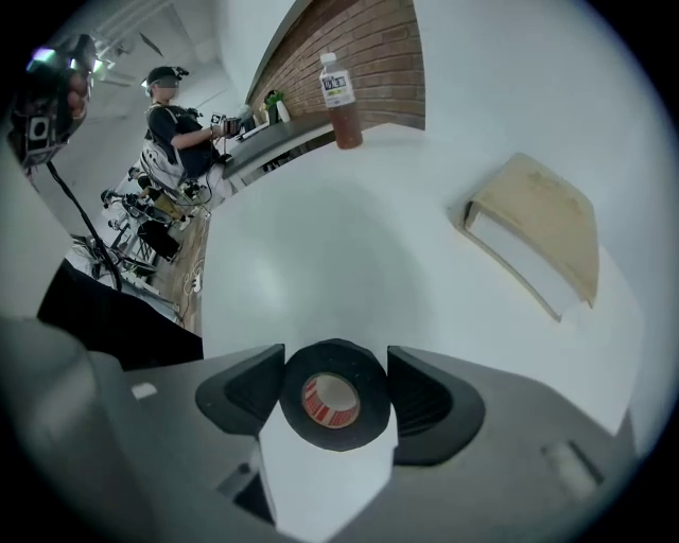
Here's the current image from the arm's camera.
Which is farther away in this picture, the spot at (392,280) or the spot at (274,262)?
Options: the spot at (392,280) | the spot at (274,262)
the spot at (274,262)
What distance is there between the white table at (319,244) and the spot at (392,280)?
Options: 49 centimetres | 107 centimetres | 10 centimetres | 23 centimetres
10 centimetres
From where the camera stands, is the spot at (272,232) or the white table at (319,244) closer?
Options: the spot at (272,232) | the white table at (319,244)
the white table at (319,244)
What's the camera depth reading for the spot at (358,287)?
Options: 17 centimetres | 12 centimetres
17 centimetres
How far off is the spot at (313,252) from whoever took this picture?
Options: 14 centimetres | 21 centimetres | 31 centimetres
21 centimetres
What's the as-the-crow-flies distance from the spot at (358,287) to the spot at (313,252)?
Options: 8 centimetres | 3 centimetres | 1 centimetre | 4 centimetres
8 centimetres
Please tell me the depth of the spot at (453,278) as seen from the camera.
Options: 8 centimetres | 15 centimetres
15 centimetres
